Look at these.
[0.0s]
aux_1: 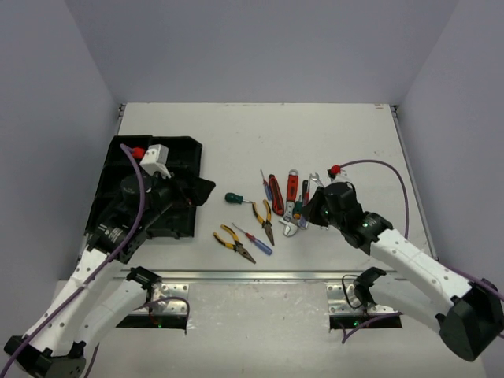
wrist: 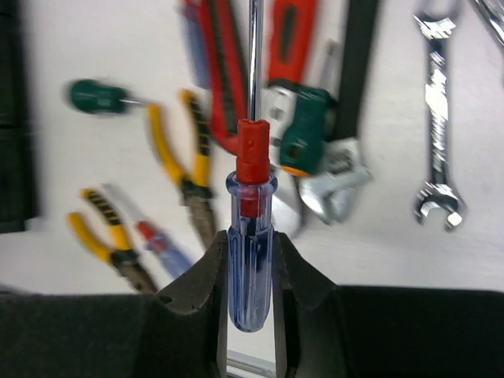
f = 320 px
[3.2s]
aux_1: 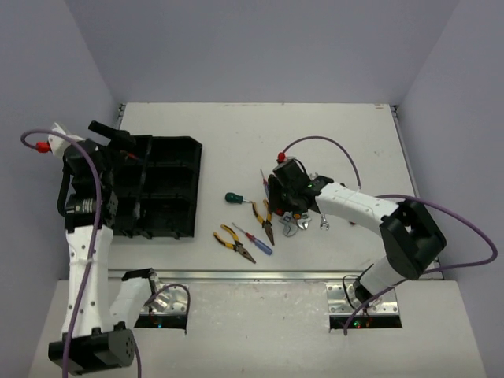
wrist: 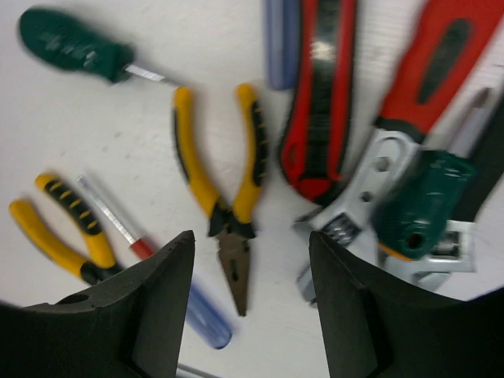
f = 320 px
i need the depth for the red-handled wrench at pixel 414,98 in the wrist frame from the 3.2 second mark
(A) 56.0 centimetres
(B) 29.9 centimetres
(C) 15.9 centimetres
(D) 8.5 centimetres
C
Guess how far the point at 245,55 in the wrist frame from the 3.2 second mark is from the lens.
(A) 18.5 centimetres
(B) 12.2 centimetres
A
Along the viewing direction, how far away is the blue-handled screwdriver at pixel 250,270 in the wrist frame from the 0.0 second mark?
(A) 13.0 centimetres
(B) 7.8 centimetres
A
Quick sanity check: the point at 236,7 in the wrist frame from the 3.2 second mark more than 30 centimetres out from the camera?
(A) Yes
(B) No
B
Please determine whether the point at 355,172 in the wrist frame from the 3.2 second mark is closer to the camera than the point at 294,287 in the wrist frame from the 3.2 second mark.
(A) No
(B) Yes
B
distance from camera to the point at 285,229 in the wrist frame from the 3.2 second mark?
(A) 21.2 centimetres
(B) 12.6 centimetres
A
